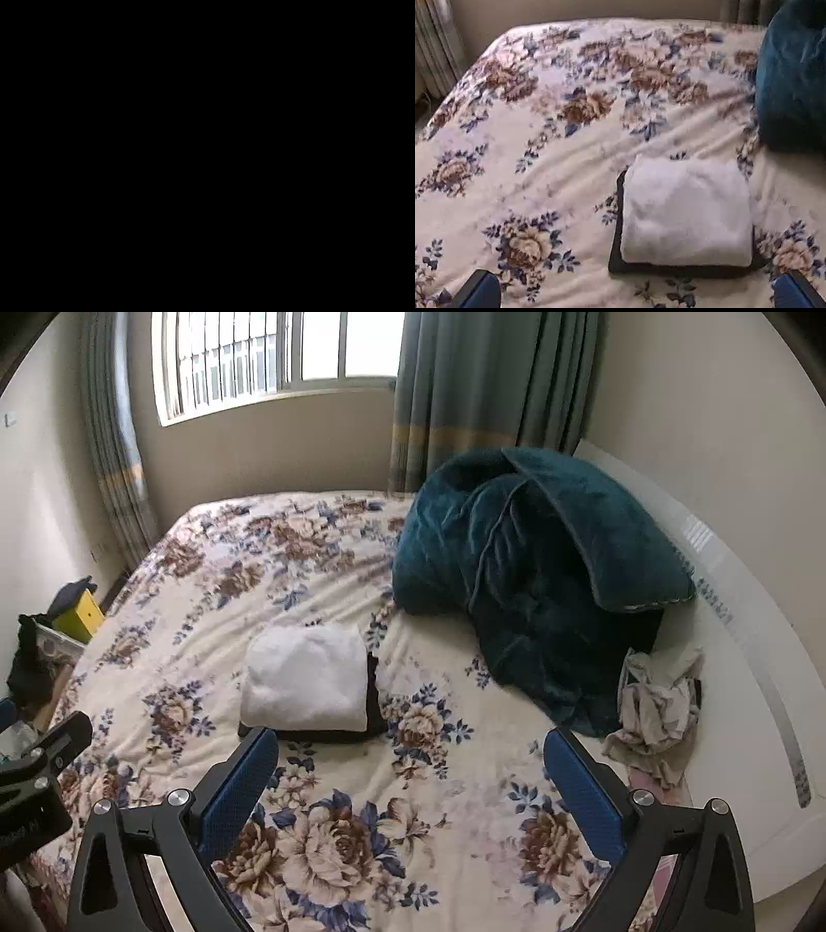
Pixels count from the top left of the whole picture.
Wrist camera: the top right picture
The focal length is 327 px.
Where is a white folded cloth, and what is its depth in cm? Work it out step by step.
Position in the image: (685, 210)
Endpoints: (623, 209), (751, 215)
Apparent size = sqrt((751 - 623)**2 + (215 - 209)**2) = 128 px
Actual size ~ 26.0 cm
Depth = focal length * actual size / apparent size = 327 * 26.0 / 128 = 66.4 cm
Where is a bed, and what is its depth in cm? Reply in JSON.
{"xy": [547, 142], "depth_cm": 85.2}
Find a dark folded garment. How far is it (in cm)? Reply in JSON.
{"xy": [677, 270], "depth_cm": 61.1}
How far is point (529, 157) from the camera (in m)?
0.821
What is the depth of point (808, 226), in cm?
66.4
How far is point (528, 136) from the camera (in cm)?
87.2
